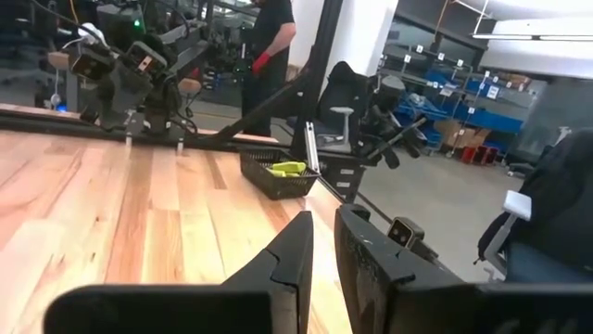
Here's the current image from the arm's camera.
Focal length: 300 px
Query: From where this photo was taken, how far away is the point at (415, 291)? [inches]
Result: Maybe 2.1 in.
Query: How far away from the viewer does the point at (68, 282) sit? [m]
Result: 0.281 m or so.
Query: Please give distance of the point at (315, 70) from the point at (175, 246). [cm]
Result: It comes to 54.0 cm.
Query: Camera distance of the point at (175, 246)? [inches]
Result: It's about 14.5 in away.
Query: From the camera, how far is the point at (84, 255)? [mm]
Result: Estimated at 315 mm.
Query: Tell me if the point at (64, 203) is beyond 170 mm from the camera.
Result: Yes.
